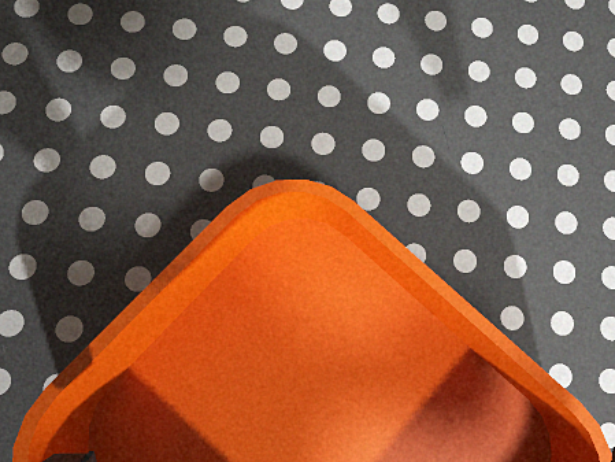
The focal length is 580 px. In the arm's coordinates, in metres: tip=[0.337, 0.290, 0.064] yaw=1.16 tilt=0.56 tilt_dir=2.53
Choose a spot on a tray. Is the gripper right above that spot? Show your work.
Tray: pixel (317, 406)
Spot straight below the gripper: (346, 424)
Gap right in the image ≈ -0.008 m
Gap up in the image ≈ 0.005 m
Image right, in the arm's axes = (cos(yaw), sin(yaw)) = (cos(1.16), sin(1.16)) = (0.399, 0.917)
Image up, in the arm's axes = (-sin(yaw), cos(yaw)) = (-0.917, 0.399)
Move = gap right × image right + gap up × image up = -0.008 × (0.399, 0.917) + 0.005 × (-0.917, 0.399) = (-0.008, -0.005) m
Target = tip + move = (0.337, 0.290) + (-0.008, -0.005) = (0.329, 0.285) m
Distance to move = √((-0.008)² + (-0.005)²) = 0.009 m
Lined up (within 0.02 m)? 0.009 < 0.02, so yes
